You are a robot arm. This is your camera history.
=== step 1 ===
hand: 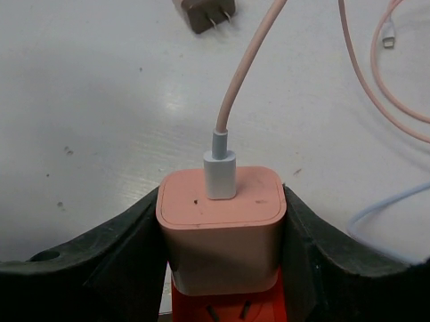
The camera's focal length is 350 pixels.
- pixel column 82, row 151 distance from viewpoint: 24.6 cm
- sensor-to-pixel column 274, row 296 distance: 13.4 cm
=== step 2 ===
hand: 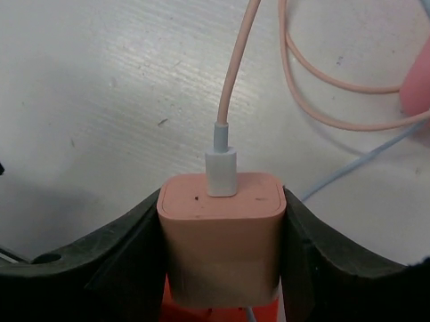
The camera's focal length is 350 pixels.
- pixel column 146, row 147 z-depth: 21.1 cm
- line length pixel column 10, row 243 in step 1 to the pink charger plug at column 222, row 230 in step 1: 17.9 cm
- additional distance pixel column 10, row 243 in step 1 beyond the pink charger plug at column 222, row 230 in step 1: 11.9 cm
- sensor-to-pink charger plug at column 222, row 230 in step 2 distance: 11.0 cm
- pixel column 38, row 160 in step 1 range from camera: 24.8 cm
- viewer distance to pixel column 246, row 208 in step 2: 11.1 cm
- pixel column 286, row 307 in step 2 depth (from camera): 11.6 cm
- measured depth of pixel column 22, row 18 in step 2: 23.0 cm
